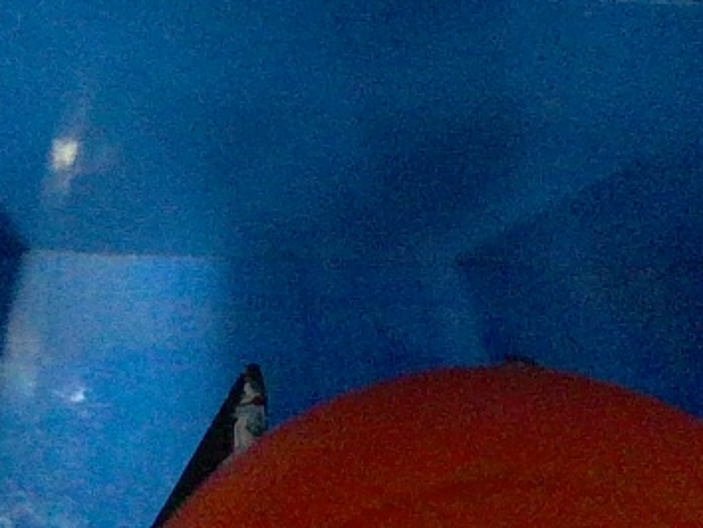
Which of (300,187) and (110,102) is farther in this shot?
(300,187)

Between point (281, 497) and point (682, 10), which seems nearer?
point (281, 497)

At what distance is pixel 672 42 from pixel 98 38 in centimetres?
23.6

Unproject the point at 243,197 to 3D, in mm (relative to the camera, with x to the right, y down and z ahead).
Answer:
(-52, -32, 379)

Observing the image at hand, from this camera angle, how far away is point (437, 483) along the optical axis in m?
0.067

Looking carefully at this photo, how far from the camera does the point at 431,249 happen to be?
42.1 cm

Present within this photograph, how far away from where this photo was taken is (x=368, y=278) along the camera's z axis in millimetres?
413

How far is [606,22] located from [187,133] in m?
0.182

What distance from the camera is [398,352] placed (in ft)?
1.274

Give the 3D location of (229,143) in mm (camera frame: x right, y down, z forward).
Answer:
(-54, -54, 354)

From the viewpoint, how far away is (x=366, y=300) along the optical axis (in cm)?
40.4

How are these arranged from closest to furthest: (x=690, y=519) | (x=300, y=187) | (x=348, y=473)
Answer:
(x=348, y=473) < (x=690, y=519) < (x=300, y=187)

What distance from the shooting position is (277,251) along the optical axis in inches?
16.11

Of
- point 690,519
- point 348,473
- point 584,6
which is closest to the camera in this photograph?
point 348,473

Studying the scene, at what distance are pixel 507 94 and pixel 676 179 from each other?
11.3 cm

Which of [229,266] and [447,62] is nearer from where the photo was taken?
[447,62]

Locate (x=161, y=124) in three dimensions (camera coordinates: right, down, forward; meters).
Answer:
(-0.082, -0.061, 0.340)

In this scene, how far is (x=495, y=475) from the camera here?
8.2cm

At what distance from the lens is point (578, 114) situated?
36.3cm

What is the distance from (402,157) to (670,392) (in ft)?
0.576

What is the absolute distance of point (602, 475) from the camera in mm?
80

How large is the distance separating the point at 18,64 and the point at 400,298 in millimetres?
209

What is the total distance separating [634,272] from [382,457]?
1.340ft
